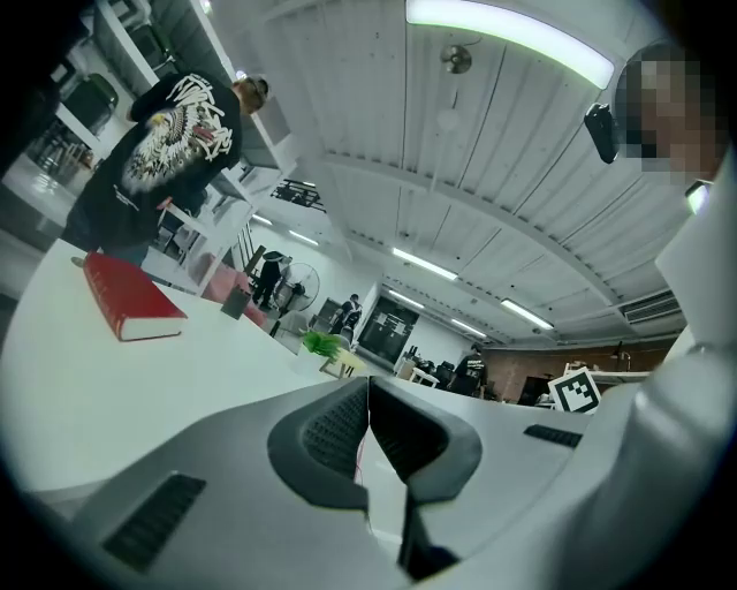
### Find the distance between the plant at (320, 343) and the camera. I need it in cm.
55.4

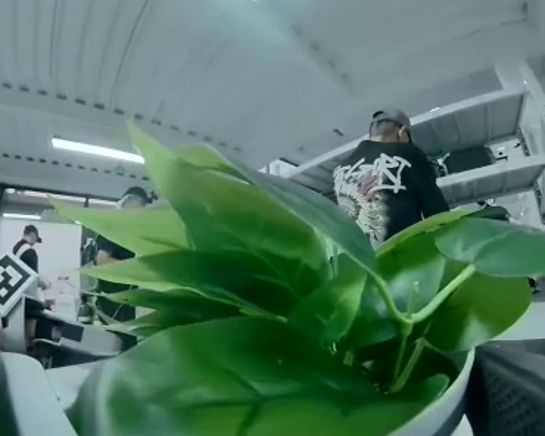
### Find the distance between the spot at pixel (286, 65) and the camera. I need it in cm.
194.9

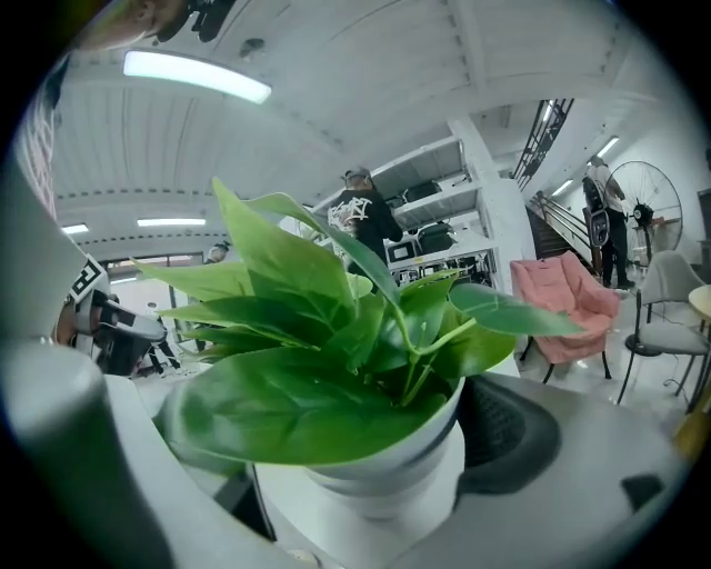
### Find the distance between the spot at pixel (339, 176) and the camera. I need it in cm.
264.3

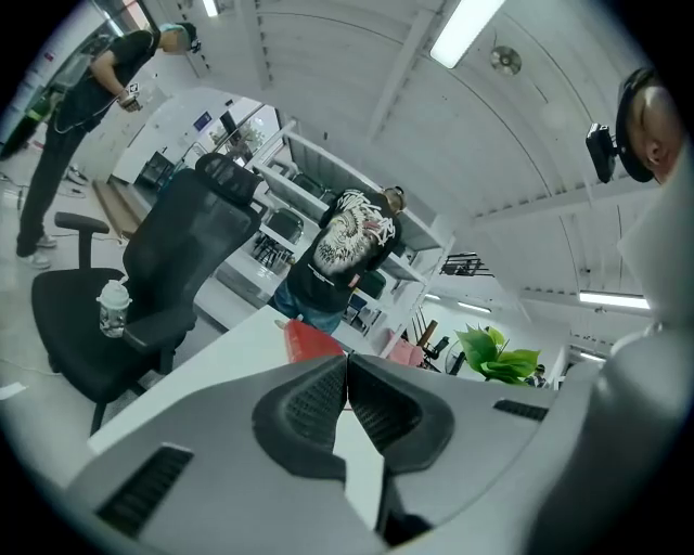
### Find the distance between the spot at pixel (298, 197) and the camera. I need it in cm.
139.1

